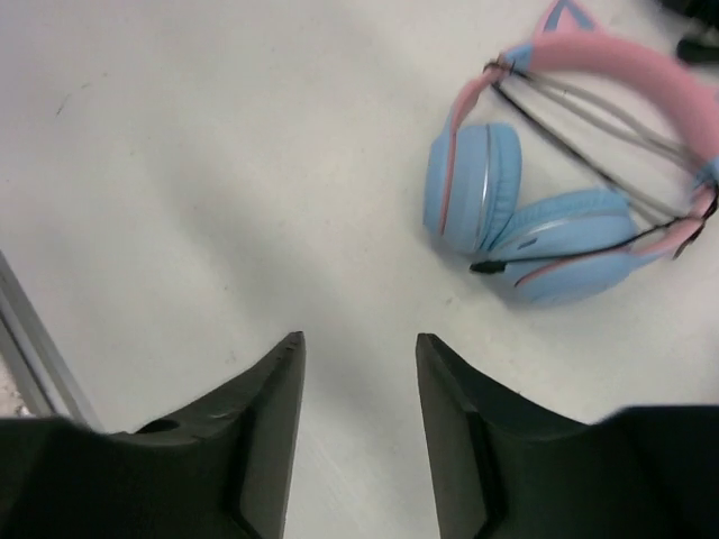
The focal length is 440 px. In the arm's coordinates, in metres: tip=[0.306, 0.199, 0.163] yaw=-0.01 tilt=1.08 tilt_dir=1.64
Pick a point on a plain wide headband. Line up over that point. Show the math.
Plain wide headband: pixel (688, 101)
Going straight down, the gripper lands at: (398, 360)
Offset right in the picture ≈ 0.204 m
Offset up in the picture ≈ 0.169 m
Picture right, in the arm's axes = (cos(yaw), sin(yaw)) = (cos(-0.01), sin(-0.01)) = (1.000, -0.010)
Picture up, in the arm's axes = (-sin(yaw), cos(yaw)) = (0.010, 1.000)
Move = offset right × picture right + offset up × picture up = 0.204 × (1.000, -0.010) + 0.169 × (0.010, 1.000) = (0.206, 0.167) m
Goal = tip + move = (0.306, 0.199) + (0.206, 0.167) = (0.512, 0.366) m
Distance to move = √(0.206² + 0.167²) = 0.265 m
Lined up before moving (within 0.02 m)? 0.265 ≥ 0.02, so no
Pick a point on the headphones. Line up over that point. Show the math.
Headphones: pixel (557, 249)
Going straight down, the gripper lands at: (398, 360)
Offset right in the picture ≈ 0.093 m
Offset up in the picture ≈ 0.054 m
Picture right, in the arm's axes = (cos(yaw), sin(yaw)) = (cos(-0.01), sin(-0.01)) = (1.000, -0.010)
Picture up, in the arm's axes = (-sin(yaw), cos(yaw)) = (0.010, 1.000)
Move = offset right × picture right + offset up × picture up = 0.093 × (1.000, -0.010) + 0.054 × (0.010, 1.000) = (0.094, 0.053) m
Goal = tip + move = (0.306, 0.199) + (0.094, 0.053) = (0.400, 0.252) m
Distance to move = √(0.094² + 0.053²) = 0.108 m
Lined up before moving (within 0.02 m)? 0.108 ≥ 0.02, so no
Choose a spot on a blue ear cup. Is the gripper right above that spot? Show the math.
Blue ear cup: pixel (578, 221)
Going straight down, the gripper lands at: (398, 360)
Offset right in the picture ≈ 0.105 m
Offset up in the picture ≈ 0.069 m
Picture right, in the arm's axes = (cos(yaw), sin(yaw)) = (cos(-0.01), sin(-0.01)) = (1.000, -0.010)
Picture up, in the arm's axes = (-sin(yaw), cos(yaw)) = (0.010, 1.000)
Move = offset right × picture right + offset up × picture up = 0.105 × (1.000, -0.010) + 0.069 × (0.010, 1.000) = (0.106, 0.068) m
Goal = tip + move = (0.306, 0.199) + (0.106, 0.068) = (0.412, 0.267) m
Distance to move = √(0.106² + 0.068²) = 0.126 m
Lined up (within 0.02 m)? 0.126 ≥ 0.02, so no
